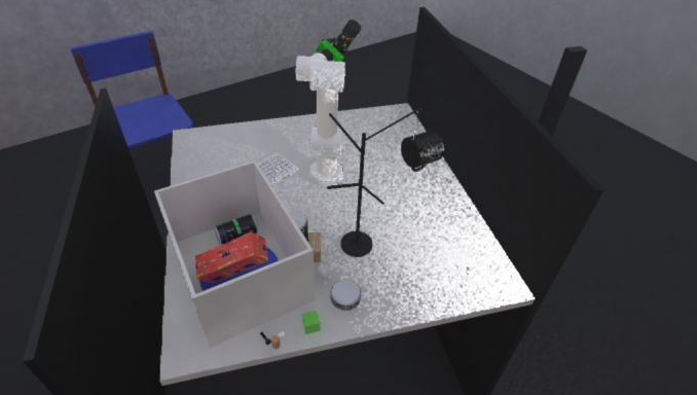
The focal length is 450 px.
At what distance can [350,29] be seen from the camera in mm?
1782

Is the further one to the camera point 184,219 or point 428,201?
point 428,201

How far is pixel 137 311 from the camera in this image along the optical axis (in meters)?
1.673

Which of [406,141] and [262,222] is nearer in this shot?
[406,141]

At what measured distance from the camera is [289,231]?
125.3 cm

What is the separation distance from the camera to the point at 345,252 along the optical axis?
4.607ft

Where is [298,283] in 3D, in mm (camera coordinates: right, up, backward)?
(-131, -224, -1192)

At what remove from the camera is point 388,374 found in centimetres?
199.4

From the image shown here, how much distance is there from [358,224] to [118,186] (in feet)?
3.050

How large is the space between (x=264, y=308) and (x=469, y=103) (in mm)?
919

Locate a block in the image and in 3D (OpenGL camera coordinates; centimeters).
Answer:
[310,322], at (-9.8, -32.5, -119.1)

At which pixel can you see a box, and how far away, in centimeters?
[231, 258], 121.6 centimeters

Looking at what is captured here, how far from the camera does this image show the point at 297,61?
1.696m

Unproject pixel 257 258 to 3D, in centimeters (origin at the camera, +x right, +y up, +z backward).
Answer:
(-24.3, -16.3, -121.5)

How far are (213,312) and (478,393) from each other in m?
1.197

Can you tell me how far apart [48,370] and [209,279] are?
412mm

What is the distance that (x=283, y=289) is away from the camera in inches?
46.25

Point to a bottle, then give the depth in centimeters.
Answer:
(346, 36), 181.0 centimeters

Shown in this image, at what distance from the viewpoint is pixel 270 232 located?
1459 mm

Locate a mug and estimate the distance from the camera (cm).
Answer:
(422, 149), 125.8 cm

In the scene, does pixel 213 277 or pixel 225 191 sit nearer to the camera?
pixel 213 277
